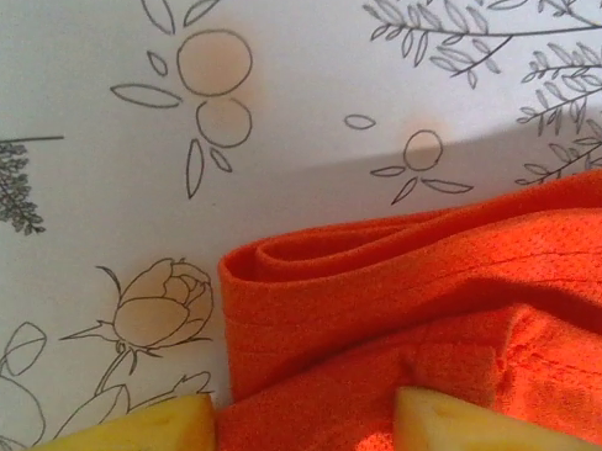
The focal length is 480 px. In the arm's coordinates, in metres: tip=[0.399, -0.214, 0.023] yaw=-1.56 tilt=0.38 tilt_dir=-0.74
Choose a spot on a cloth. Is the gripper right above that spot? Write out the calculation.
Cloth: at (529, 304)
Where the gripper would land: (303, 414)
Offset right in the image ≈ 0.045 m
Offset up in the image ≈ 0.020 m
Image right, in the arm's axes = (cos(yaw), sin(yaw)) = (cos(-1.56), sin(-1.56)) = (0.011, -1.000)
Image up, in the arm's axes = (-sin(yaw), cos(yaw)) = (1.000, 0.011)
Move = offset right × image right + offset up × image up = 0.045 × (0.011, -1.000) + 0.020 × (1.000, 0.011) = (0.020, -0.045) m
New position = tip + move = (0.399, -0.214) + (0.020, -0.045) = (0.419, -0.259) m
Length of the move = √(0.020² + (-0.045)²) = 0.049 m
Lined up (within 0.02 m)? 0.049 ≥ 0.02, so no
